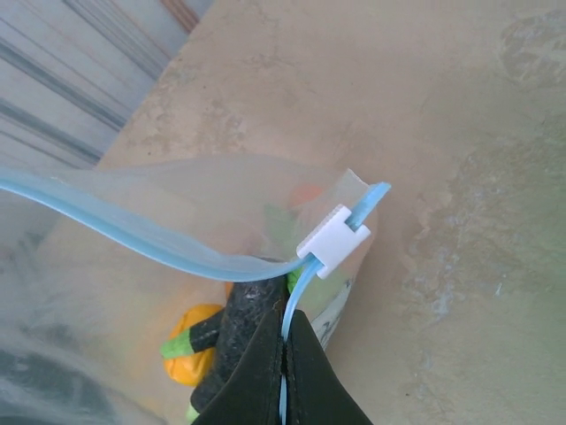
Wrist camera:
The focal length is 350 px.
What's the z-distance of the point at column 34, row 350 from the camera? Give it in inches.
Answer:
I'd estimate 18in.
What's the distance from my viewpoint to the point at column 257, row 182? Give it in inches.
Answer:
16in.
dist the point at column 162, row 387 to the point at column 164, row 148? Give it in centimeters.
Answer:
Around 31cm.
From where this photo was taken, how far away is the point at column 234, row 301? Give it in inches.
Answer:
9in, roughly.
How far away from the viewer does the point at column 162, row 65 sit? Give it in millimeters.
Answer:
It's 632mm away.
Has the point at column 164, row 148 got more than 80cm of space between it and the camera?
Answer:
No
